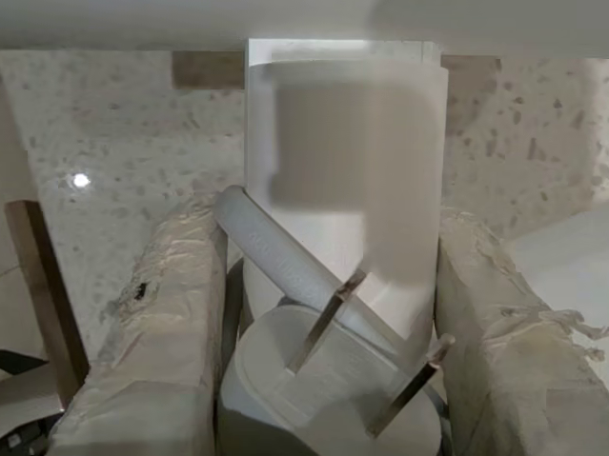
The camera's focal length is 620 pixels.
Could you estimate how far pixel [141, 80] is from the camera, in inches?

8.3in

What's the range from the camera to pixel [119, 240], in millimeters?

206mm

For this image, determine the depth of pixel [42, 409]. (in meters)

0.950m

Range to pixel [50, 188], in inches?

8.6in

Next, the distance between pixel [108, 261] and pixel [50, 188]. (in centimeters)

3.8cm

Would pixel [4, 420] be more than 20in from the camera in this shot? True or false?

True

